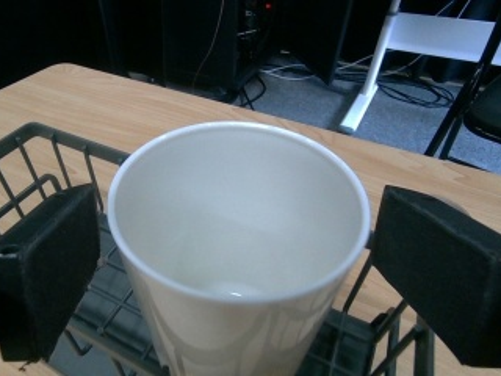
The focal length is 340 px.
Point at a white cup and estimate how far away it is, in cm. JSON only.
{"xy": [240, 210], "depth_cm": 14.1}
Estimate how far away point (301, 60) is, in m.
1.72
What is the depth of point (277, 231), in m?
0.14
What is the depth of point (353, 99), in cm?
162.9
